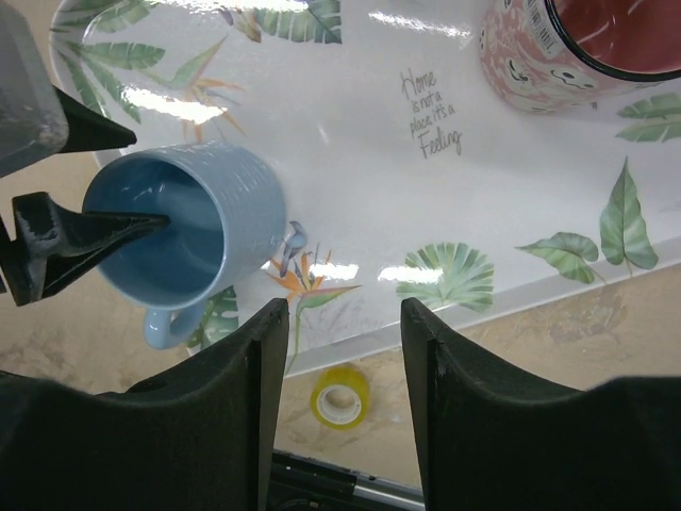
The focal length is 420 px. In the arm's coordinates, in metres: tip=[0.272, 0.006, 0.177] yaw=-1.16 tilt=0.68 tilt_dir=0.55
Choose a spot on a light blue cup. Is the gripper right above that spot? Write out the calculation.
Light blue cup: at (218, 192)
Where the gripper would land: (372, 234)
Gap right in the image ≈ -0.078 m
Gap up in the image ≈ 0.035 m
Image right, in the arm's axes = (cos(yaw), sin(yaw)) = (cos(-1.16), sin(-1.16)) = (0.399, -0.917)
Image up, in the arm's axes = (-sin(yaw), cos(yaw)) = (0.917, 0.399)
Move = gap right · image right + gap up · image up = -0.078 · (0.399, -0.917) + 0.035 · (0.917, 0.399) = (0.001, 0.085) m
New position = tip + move = (0.272, 0.006) + (0.001, 0.085) = (0.273, 0.091) m
Distance to move = √(0.001² + 0.085²) = 0.085 m
Lined up (within 0.02 m)? 0.085 ≥ 0.02, so no
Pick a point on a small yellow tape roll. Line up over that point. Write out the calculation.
Small yellow tape roll: at (348, 382)
Where the gripper would land: (372, 234)
Gap right in the image ≈ -0.018 m
Gap up in the image ≈ -0.117 m
Image right, in the arm's axes = (cos(yaw), sin(yaw)) = (cos(-1.16), sin(-1.16)) = (0.399, -0.917)
Image up, in the arm's axes = (-sin(yaw), cos(yaw)) = (0.917, 0.399)
Move = gap right · image right + gap up · image up = -0.018 · (0.399, -0.917) + (-0.117) · (0.917, 0.399) = (-0.114, -0.030) m
New position = tip + move = (0.272, 0.006) + (-0.114, -0.030) = (0.158, -0.024) m
Distance to move = √((-0.114)² + (-0.030)²) = 0.118 m
Lined up before the move (within 0.02 m)? 0.118 ≥ 0.02, so no
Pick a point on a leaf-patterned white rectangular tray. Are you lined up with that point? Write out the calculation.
Leaf-patterned white rectangular tray: at (441, 196)
Where the gripper would land: (372, 234)
Gap right in the image ≈ 0.048 m
Gap up in the image ≈ 0.027 m
Image right, in the arm's axes = (cos(yaw), sin(yaw)) = (cos(-1.16), sin(-1.16)) = (0.399, -0.917)
Image up, in the arm's axes = (-sin(yaw), cos(yaw)) = (0.917, 0.399)
Move = gap right · image right + gap up · image up = 0.048 · (0.399, -0.917) + 0.027 · (0.917, 0.399) = (0.044, -0.033) m
New position = tip + move = (0.272, 0.006) + (0.044, -0.033) = (0.316, -0.027) m
Distance to move = √(0.044² + (-0.033)²) = 0.055 m
Lined up (within 0.02 m)? 0.055 ≥ 0.02, so no
